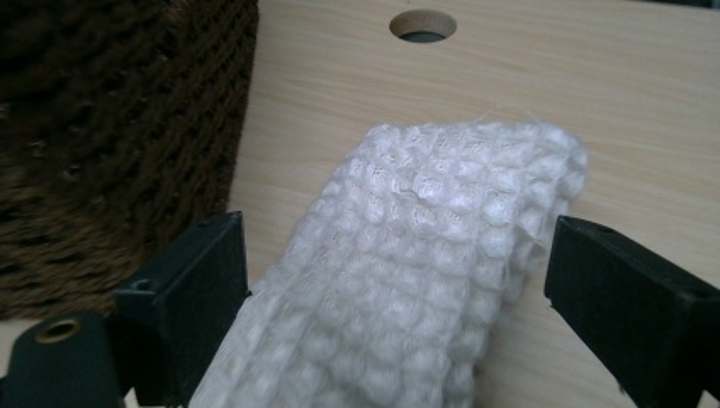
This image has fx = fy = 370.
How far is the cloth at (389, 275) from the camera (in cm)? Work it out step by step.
True span ≈ 7.5 cm
Opposite edges: (298, 229), (490, 327)
Apparent span = √((490 - 298)² + (327 - 229)²) = 216 px
Distance = focal length × true span / apparent span = 370 × 7.5 / 216 = 12.8 cm
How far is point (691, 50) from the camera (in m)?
0.233
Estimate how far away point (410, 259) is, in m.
0.124
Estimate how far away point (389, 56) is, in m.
0.250
